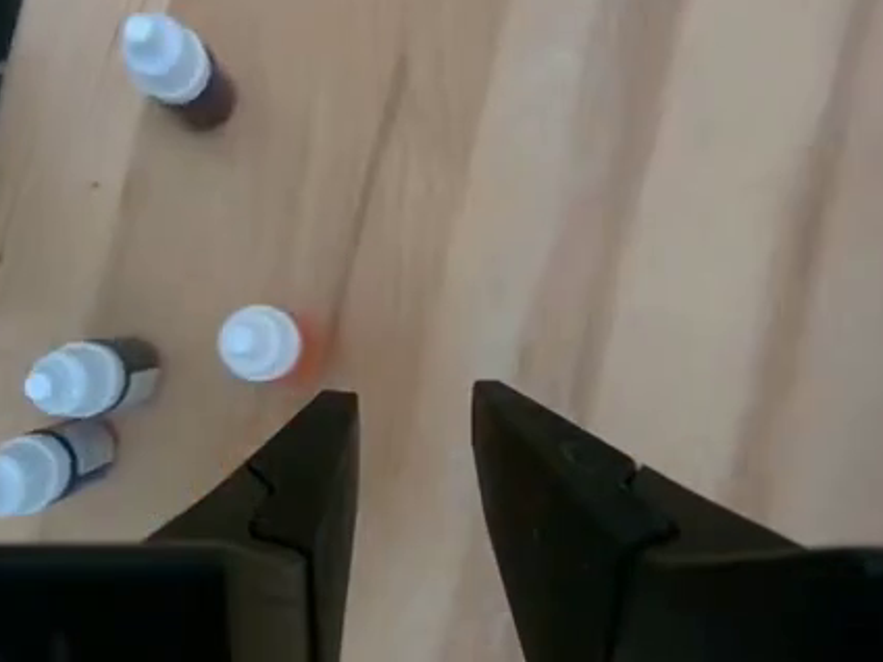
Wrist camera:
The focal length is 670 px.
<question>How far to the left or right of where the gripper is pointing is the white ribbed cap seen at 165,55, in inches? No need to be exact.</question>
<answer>left: 2</answer>
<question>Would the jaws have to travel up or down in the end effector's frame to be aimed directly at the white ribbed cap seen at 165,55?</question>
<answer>up</answer>
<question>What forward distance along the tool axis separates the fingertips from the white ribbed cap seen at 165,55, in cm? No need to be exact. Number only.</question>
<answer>6</answer>
